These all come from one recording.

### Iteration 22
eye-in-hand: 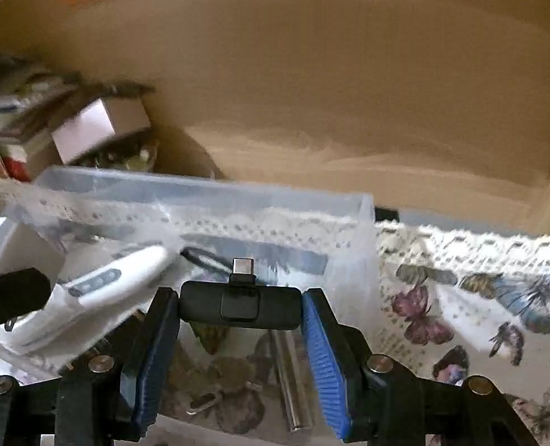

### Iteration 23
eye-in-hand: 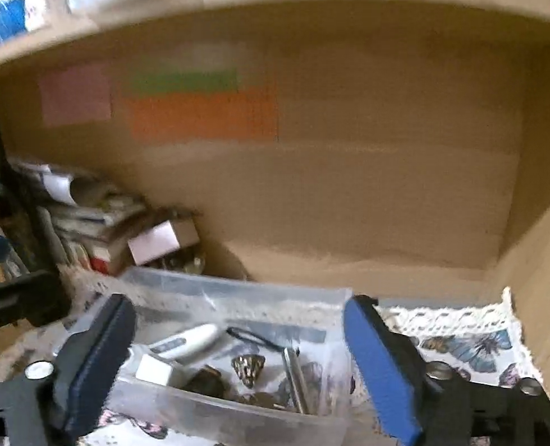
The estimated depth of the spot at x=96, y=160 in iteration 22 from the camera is 0.290 m.
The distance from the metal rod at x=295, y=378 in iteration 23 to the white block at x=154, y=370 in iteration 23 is 0.139 m.
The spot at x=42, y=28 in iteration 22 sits 0.271 m from the camera.
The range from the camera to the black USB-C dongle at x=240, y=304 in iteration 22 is 0.120 m.
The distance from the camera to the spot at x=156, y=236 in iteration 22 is 0.289 m.
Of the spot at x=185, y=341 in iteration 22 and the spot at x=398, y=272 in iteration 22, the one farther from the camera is the spot at x=398, y=272 in iteration 22.
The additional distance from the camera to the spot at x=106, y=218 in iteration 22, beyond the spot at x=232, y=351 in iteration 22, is 0.072 m.
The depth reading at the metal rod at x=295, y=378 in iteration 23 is 0.327 m.
